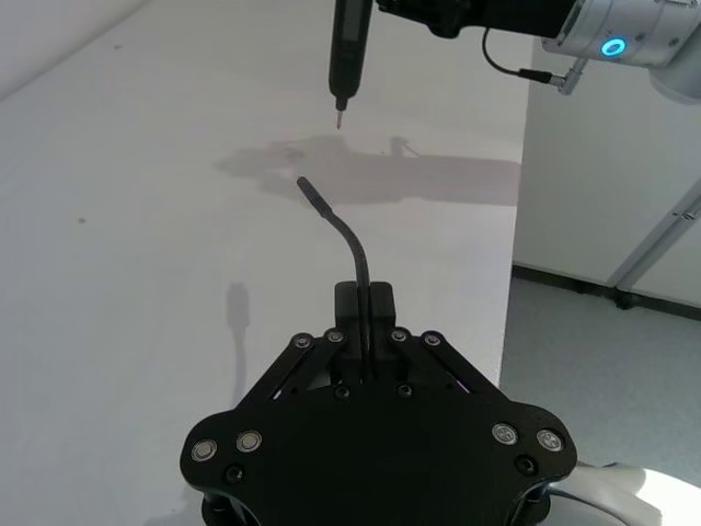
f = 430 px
> For this photo, is the spot at pixel <408, 264> or the spot at pixel <509, 436> closer to the camera? Return JSON.
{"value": "spot at pixel <509, 436>"}
> depth check: the spot at pixel <106, 252> beyond the spot at pixel <530, 237>? Return JSON.
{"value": false}
> Ranking the spot at pixel <505, 470> and the spot at pixel <56, 461> by distance from the camera, which comes out farther? Return JSON.
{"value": "spot at pixel <56, 461>"}
> Between the spot at pixel <106, 252> and the spot at pixel <408, 264>, what's the distance? Give it in millimeters. Return JSON.
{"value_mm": 248}
> Please report the distance between the lens and the spot at pixel <524, 251>. Give it in millimeters. Return JSON.
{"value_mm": 1221}
> Any idea how far the spot at pixel <524, 251> is from the spot at pixel <509, 436>? Give it in millimeters. Return JSON.
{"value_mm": 1210}
> Any idea how far the spot at pixel <56, 461> is from the spot at pixel <530, 237>? Give it in millimeters. Return JSON.
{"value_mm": 1146}
